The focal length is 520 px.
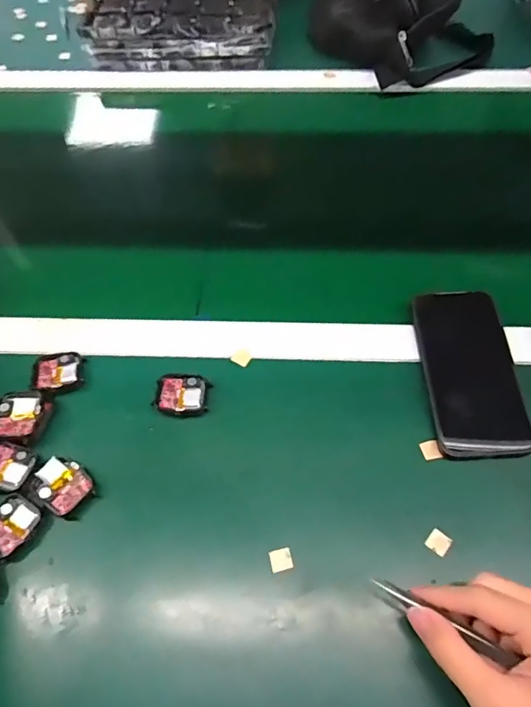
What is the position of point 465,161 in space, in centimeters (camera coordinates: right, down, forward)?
(22.8, -21.7, 58.8)

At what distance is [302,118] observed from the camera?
783 mm

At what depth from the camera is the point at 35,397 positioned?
0.45 m

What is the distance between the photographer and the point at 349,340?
48.2 centimetres

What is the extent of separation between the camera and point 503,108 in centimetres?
80.5

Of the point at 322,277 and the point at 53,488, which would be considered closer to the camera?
the point at 53,488

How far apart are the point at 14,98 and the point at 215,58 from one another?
360 mm

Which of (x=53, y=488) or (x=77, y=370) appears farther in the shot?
(x=77, y=370)

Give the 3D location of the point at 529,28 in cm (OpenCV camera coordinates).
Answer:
(40.3, -49.4, 79.3)

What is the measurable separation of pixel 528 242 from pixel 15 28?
846mm

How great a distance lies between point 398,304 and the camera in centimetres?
51.7

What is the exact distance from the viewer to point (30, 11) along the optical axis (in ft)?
2.92

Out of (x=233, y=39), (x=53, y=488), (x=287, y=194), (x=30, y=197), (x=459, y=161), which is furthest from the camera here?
(x=30, y=197)

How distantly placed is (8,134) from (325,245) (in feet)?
1.86

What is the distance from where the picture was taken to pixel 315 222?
0.88 metres

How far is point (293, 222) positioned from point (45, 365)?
0.56 metres

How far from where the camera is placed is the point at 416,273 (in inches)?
20.89

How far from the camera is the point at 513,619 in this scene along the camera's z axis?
0.29 meters

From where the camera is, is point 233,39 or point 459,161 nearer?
point 459,161

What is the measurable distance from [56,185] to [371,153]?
0.61 meters

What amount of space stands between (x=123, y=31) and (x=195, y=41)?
0.321 feet

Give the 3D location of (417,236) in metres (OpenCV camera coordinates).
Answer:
(0.206, -0.158, 0.702)

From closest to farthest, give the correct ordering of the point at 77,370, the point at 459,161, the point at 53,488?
the point at 53,488 → the point at 77,370 → the point at 459,161
